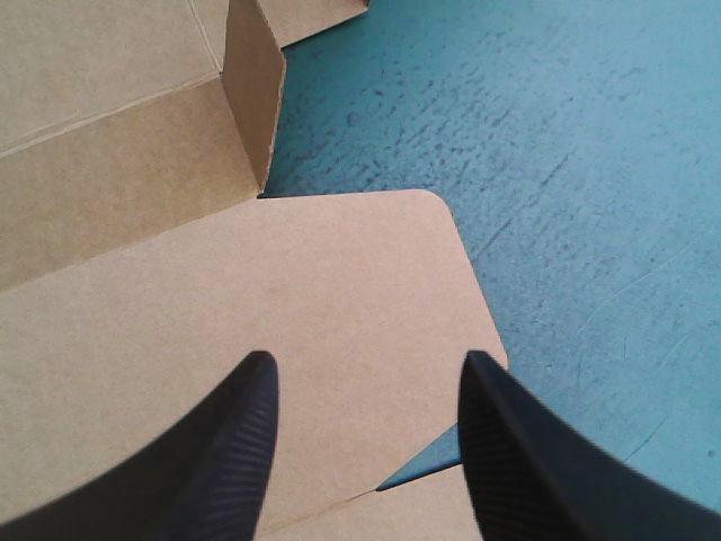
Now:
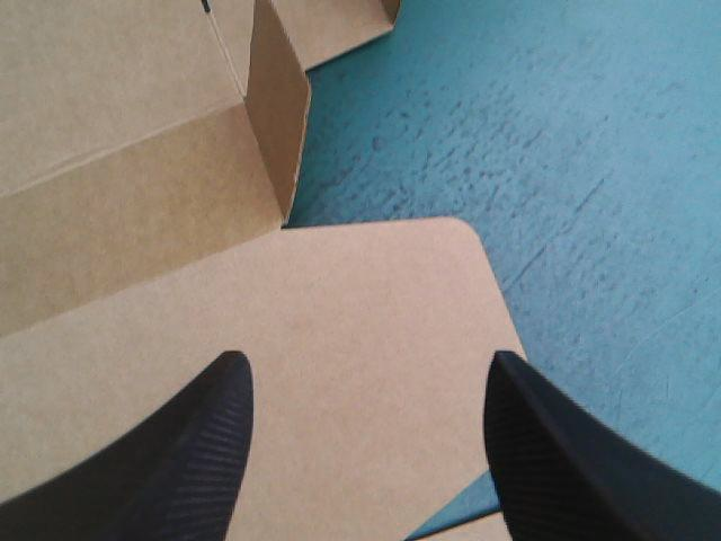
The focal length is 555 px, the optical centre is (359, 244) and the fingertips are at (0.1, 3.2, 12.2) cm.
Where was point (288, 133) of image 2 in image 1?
[263, 108]
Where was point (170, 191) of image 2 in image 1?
[146, 160]
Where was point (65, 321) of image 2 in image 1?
[42, 285]
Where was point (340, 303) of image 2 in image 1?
[315, 269]
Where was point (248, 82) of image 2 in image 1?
[224, 58]
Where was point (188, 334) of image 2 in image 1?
[165, 297]
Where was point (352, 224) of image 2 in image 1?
[326, 195]
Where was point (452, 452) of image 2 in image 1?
[421, 407]
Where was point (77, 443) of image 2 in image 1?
[56, 401]
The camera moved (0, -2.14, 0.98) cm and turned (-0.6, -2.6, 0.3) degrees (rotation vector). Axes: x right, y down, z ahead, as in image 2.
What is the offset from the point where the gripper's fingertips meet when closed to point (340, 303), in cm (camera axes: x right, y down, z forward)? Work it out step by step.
Same point in image 1: (315, 269)
Lens distortion: small
Corrected for the turn = (315, 269) rotated by (0.6, 2.6, -0.3) degrees = (340, 263)
Disparity in y = 263 − 303 = -40 px
Pixels from centre = 263 − 244 = 19 px
Depth = (focal length × move down − pixels from centre × move ahead) ÷ disparity = (555 × (-2.14) − 19 × 0.98) ÷ (-40) = (-1187.7 − 18.62) ÷ (-40) = -1206.32 ÷ (-40) = 30.2 cm
Right of the camera = (x − centre x) × depth ÷ focal length = (340 − 359) × 30.2 ÷ 555 = -1.0 cm
Down from the camera = (y − centre y) × depth ÷ focal length = (303 − 244) × 30.2 ÷ 555 = 3.2 cm
From the fingertips = (right, down, depth) − fingertips = (-1.0, 3.2, 30.2) − (0.1, 3.2, 12.2) = (-1.1, 0.0, 18.0) cm
Would closing now pinch that exact spot? no
